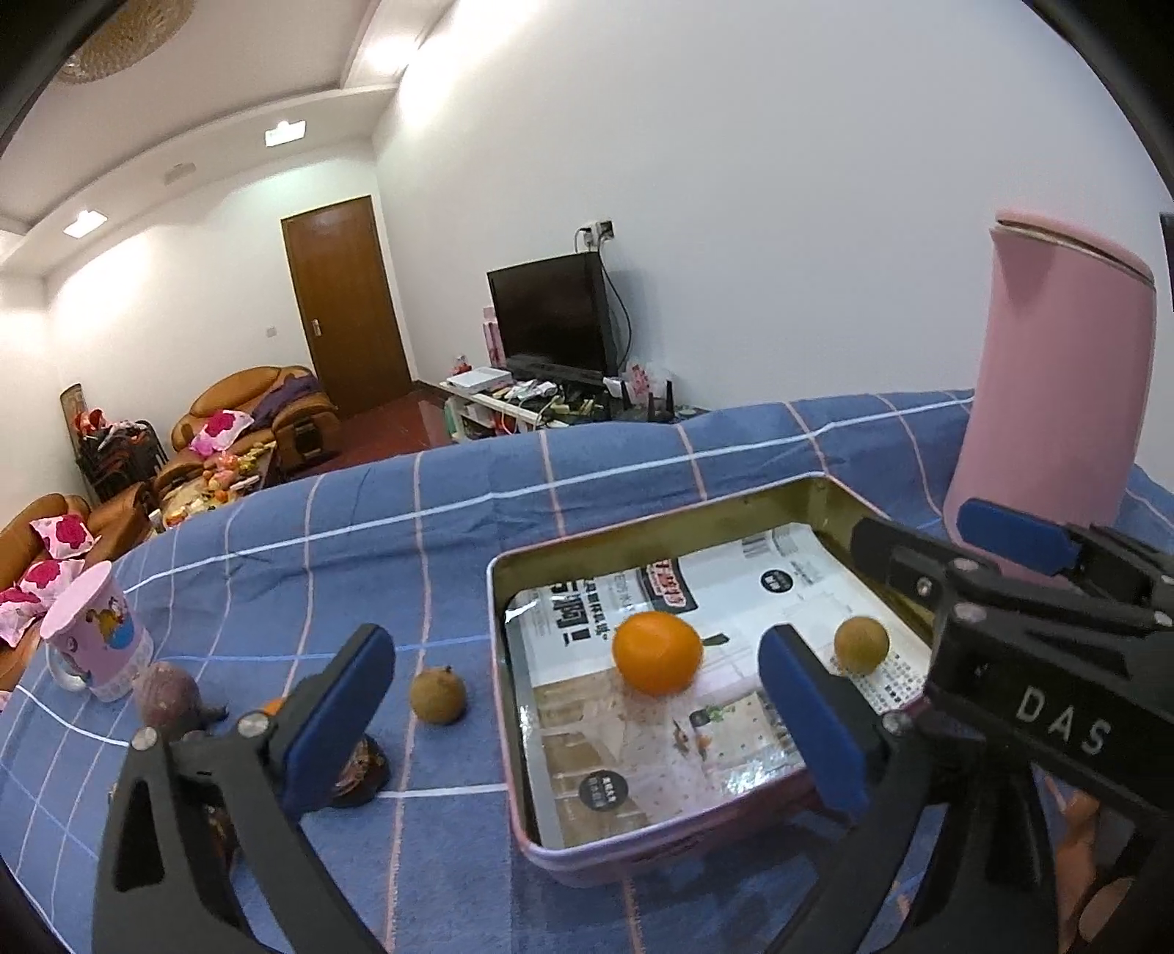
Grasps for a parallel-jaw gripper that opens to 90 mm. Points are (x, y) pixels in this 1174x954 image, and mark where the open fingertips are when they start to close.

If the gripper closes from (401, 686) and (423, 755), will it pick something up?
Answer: No

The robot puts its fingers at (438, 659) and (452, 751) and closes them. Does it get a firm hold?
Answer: Yes

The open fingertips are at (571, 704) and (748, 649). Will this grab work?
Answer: Yes

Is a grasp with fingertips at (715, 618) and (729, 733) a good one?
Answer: No

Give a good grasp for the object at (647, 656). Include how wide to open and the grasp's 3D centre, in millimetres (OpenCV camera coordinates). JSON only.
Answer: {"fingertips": [[600, 647], [721, 681]], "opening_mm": 60, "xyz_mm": [38, 74, 193]}

